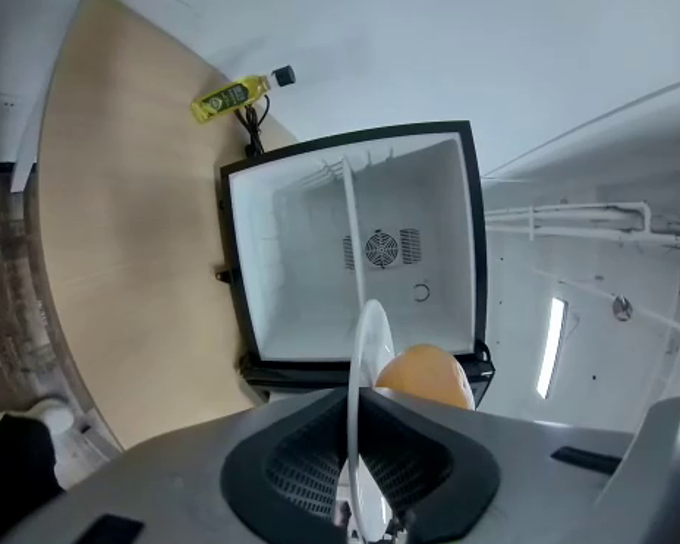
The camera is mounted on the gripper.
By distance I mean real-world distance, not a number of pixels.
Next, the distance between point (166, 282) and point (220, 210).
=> I get 18.9 centimeters.
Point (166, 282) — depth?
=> Its depth is about 27.5 centimeters.
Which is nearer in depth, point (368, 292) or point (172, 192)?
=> Point (172, 192) is nearer.
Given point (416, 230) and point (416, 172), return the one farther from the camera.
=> The farther one is point (416, 230).
